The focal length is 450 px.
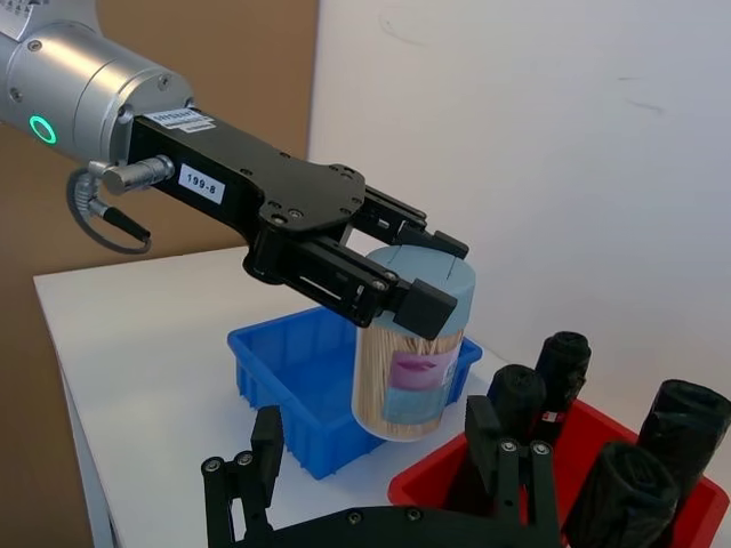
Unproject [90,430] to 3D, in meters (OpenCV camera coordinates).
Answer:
(-0.267, 0.153, 0.435)

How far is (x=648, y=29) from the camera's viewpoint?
436 millimetres

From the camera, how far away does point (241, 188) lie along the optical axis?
0.588ft

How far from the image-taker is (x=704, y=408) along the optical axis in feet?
1.037

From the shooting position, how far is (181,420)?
45.8cm

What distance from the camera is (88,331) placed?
568 mm

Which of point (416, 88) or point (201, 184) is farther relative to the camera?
point (416, 88)

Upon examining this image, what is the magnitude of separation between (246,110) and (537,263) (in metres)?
0.547

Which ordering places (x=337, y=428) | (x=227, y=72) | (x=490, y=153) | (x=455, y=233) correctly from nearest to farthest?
(x=337, y=428), (x=490, y=153), (x=455, y=233), (x=227, y=72)

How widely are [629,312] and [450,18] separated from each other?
0.437 metres

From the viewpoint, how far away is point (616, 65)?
0.461 metres

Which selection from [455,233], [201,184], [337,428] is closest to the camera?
[201,184]

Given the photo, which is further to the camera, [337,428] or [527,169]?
[527,169]

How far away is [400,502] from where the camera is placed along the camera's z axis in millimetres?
322

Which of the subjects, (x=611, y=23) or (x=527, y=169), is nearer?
(x=611, y=23)

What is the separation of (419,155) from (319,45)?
1.020 ft

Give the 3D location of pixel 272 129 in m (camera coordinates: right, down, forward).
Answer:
(-0.168, -0.267, 0.826)

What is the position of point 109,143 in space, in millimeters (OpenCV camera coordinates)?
(-102, -52, 178)

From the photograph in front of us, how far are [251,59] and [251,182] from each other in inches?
26.44

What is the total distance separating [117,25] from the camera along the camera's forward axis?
0.616m

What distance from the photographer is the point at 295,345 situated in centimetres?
54.3

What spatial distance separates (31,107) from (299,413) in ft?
0.964

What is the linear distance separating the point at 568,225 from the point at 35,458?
94.4 centimetres
